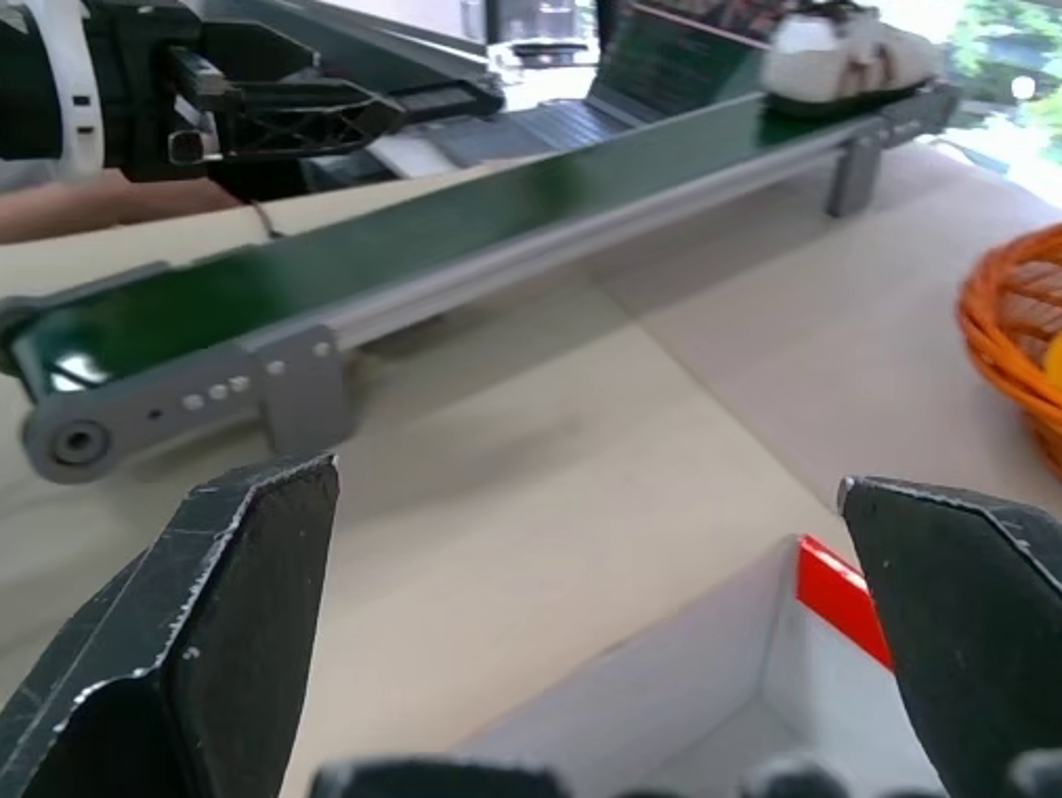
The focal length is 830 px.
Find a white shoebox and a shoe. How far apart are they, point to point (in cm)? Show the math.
White shoebox: at (769, 670), depth ≈ 29.2 cm
Shoe: at (834, 61), depth ≈ 55.8 cm
Gap across the image ≈ 36.0 cm
Depth gap = 55.8 − 29.2 = 26.6 cm
Distance = √(gap across the image² + depth gap²) = √(36.0² + 26.6²) = 44.8 cm
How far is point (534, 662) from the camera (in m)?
0.313
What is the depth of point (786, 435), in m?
0.417
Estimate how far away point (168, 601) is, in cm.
6.3
